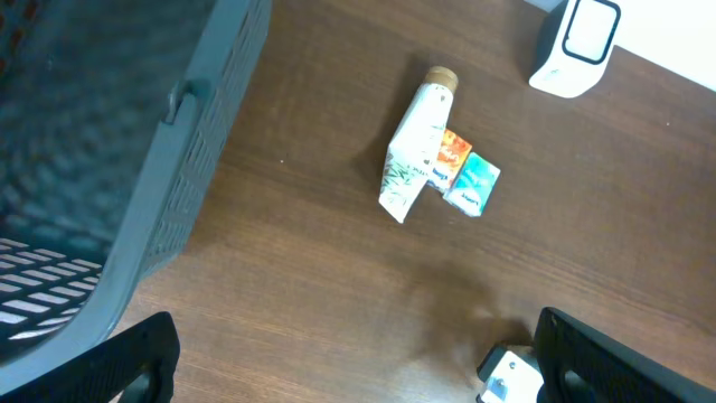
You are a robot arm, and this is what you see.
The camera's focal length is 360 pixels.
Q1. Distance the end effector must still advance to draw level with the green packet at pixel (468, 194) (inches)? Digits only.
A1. 14.7

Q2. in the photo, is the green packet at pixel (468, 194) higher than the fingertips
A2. yes

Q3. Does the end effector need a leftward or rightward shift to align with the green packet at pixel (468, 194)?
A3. right

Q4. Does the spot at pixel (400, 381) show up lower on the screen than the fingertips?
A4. yes

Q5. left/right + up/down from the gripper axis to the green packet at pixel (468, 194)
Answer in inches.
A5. right 5.7, then down 5.2

